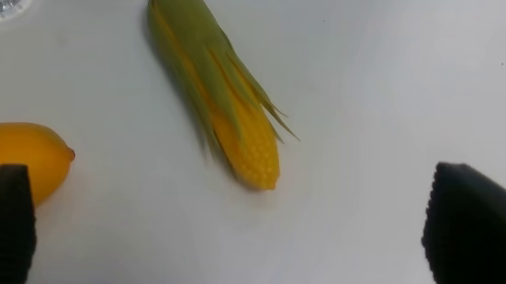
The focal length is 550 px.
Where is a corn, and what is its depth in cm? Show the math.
Location: (212, 82)
Opposite edges: (189, 101), (242, 63)
Span in pixels = sqrt((242 - 189)^2 + (101 - 63)^2) = 65 px
Real span: about 4.9 cm
Depth = focal length * real span / span in pixels = 550 * 4.9 / 65 = 41.5 cm
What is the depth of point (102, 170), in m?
0.398
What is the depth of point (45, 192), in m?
0.357
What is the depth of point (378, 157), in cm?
40.3
